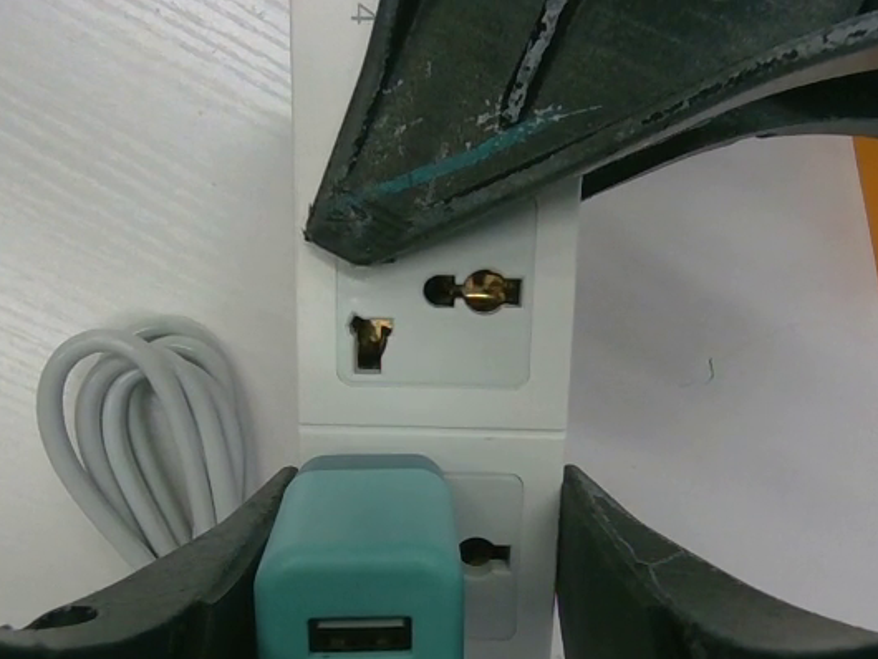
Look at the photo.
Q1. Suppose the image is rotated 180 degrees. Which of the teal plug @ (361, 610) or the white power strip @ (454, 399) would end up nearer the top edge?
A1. The teal plug.

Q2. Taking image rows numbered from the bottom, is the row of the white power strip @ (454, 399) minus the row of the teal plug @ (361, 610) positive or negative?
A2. Positive.

